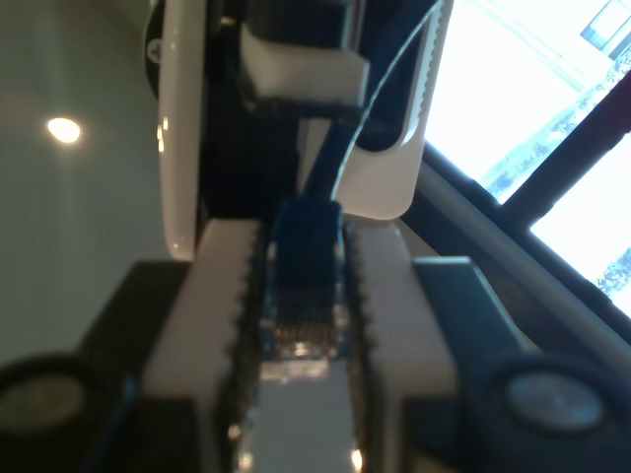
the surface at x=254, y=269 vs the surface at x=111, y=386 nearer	The surface at x=111, y=386
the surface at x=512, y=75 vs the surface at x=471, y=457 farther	The surface at x=512, y=75
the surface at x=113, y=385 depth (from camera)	7.0 centimetres
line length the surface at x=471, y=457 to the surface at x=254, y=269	5.0 centimetres
